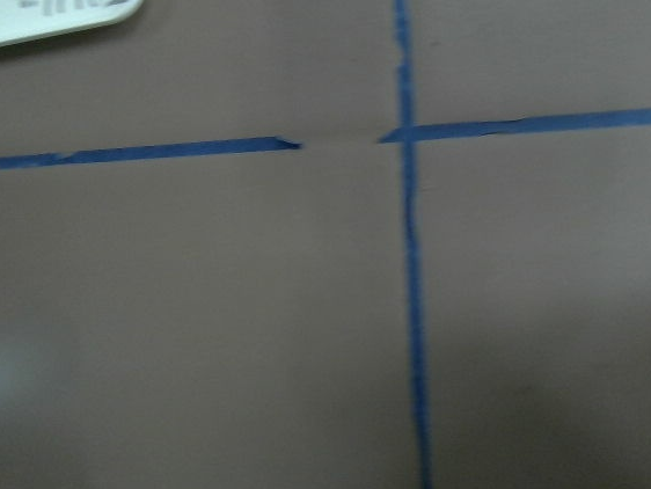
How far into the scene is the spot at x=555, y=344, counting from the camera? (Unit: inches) About 13.4 inches.
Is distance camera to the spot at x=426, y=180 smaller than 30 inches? Yes.
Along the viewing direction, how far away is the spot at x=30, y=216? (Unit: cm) About 43.2 centimeters.
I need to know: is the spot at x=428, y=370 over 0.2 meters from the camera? Yes.
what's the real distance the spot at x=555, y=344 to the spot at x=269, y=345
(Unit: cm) About 19.4 centimeters.
